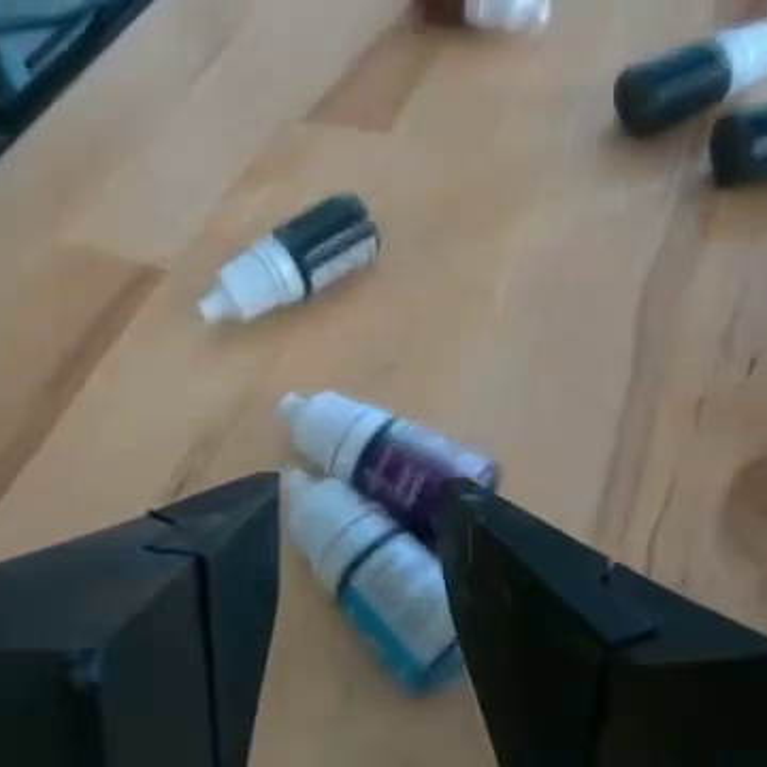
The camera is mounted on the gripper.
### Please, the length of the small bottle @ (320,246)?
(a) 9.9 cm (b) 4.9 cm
(b)

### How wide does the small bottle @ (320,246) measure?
1.8 cm

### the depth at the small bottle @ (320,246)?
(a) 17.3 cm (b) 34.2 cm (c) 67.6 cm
(a)

